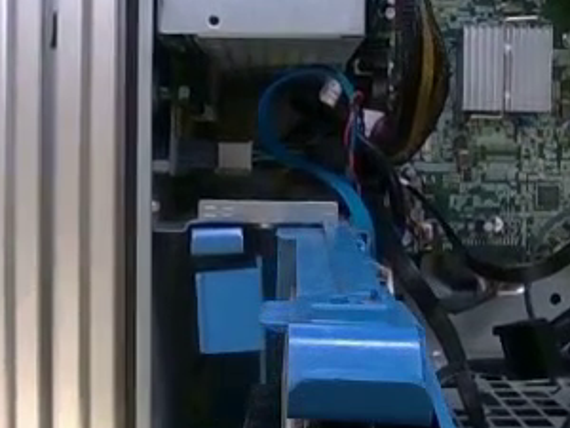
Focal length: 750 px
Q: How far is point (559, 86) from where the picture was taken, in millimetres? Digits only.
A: 370
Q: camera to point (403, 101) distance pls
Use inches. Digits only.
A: 11.8
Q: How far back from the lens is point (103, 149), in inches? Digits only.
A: 15.4
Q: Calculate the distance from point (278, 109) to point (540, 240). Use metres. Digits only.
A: 0.158
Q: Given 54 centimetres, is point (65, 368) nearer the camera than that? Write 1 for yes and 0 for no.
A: 1
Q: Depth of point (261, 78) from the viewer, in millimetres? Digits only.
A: 304
